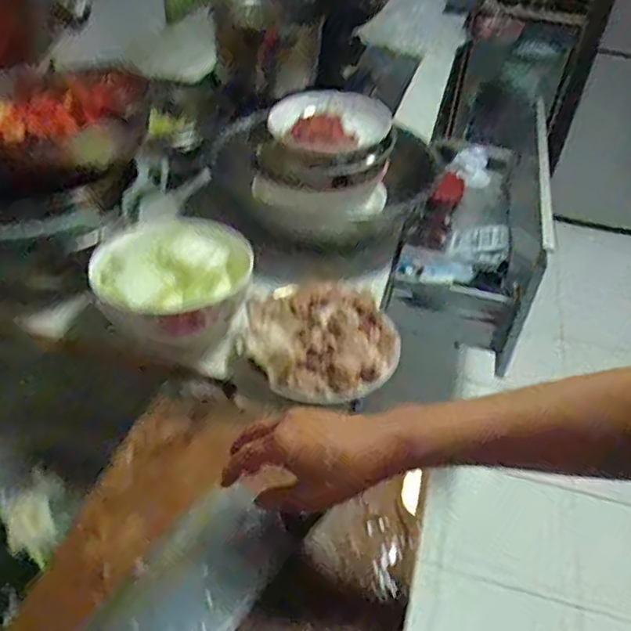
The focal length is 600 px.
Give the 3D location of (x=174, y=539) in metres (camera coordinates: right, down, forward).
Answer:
(-0.110, 0.176, 0.469)

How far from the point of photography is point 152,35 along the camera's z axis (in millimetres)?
1248

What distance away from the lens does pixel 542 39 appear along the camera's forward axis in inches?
97.09

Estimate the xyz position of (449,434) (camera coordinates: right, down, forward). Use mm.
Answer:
(88, 78, 391)

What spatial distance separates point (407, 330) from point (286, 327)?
2.131 feet

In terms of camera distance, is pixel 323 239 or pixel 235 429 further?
pixel 323 239

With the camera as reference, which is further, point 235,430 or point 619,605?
point 619,605

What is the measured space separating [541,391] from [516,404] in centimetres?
1.8

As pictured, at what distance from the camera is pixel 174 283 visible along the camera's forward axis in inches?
25.15

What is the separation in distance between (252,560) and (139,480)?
0.408 feet

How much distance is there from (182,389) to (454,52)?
54.75 inches

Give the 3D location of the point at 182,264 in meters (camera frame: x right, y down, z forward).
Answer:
(-0.147, -0.057, 0.658)

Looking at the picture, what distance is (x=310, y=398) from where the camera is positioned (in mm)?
602

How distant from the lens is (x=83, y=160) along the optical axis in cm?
72.4

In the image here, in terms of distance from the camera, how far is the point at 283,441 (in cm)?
40.8

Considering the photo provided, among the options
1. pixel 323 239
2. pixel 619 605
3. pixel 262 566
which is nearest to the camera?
pixel 262 566

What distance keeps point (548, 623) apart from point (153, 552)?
1.12 m

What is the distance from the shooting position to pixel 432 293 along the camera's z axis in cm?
121.7

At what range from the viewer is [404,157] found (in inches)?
54.64

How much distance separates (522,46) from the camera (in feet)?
8.25

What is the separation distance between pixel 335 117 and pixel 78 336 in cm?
48.0

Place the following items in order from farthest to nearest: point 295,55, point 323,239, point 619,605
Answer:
1. point 619,605
2. point 295,55
3. point 323,239
